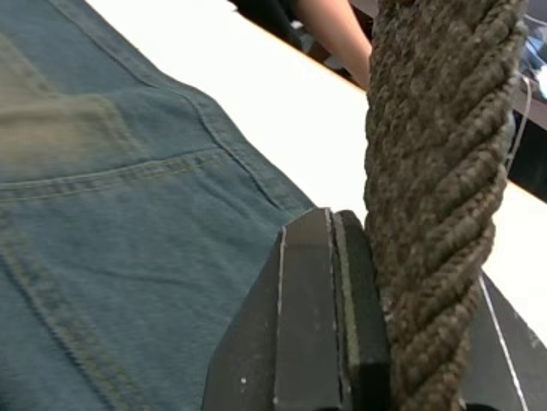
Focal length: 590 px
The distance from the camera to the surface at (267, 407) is 5.9 cm.
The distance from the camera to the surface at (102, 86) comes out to 37.2 cm.
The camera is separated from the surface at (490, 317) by 6.6 cm.
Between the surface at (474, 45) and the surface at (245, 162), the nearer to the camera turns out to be the surface at (474, 45).
